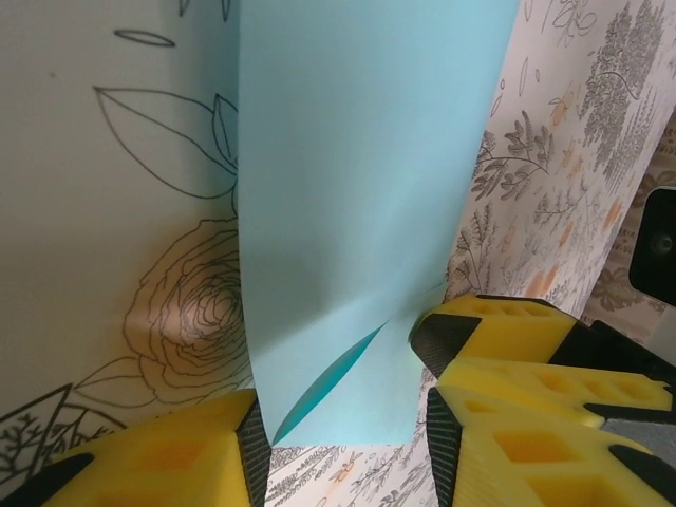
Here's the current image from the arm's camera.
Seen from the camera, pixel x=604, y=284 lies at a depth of 60 cm.
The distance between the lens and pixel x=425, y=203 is 12 cm.
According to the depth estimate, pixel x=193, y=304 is 8 cm from the camera.
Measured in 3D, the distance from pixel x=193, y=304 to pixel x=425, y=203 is 7 cm.
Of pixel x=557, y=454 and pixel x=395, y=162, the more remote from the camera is pixel x=395, y=162.
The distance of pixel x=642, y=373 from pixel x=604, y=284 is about 54 cm.
